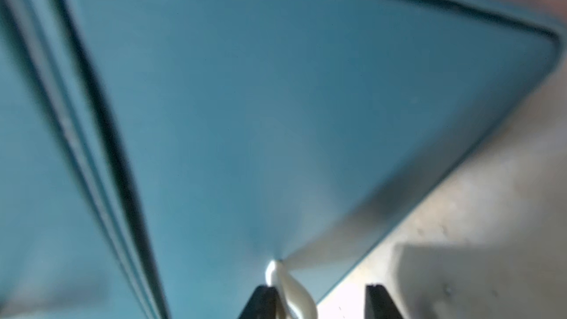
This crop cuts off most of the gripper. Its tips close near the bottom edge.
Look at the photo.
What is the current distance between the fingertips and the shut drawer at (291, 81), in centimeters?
approx. 7.5 cm
